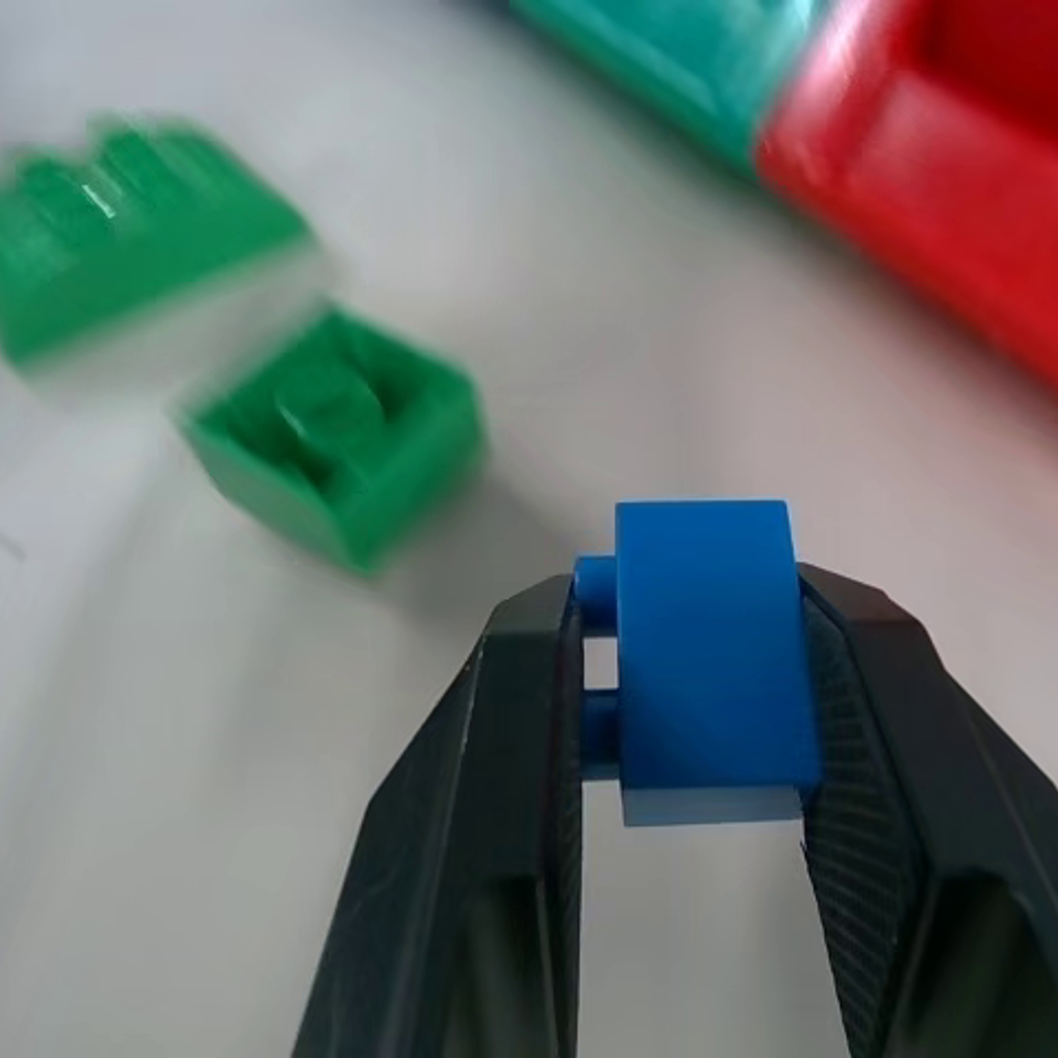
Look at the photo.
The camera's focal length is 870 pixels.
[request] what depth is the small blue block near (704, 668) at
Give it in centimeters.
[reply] 8.3 centimeters
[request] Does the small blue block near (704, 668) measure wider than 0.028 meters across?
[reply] no
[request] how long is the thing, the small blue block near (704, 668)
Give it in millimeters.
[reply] 32 millimeters
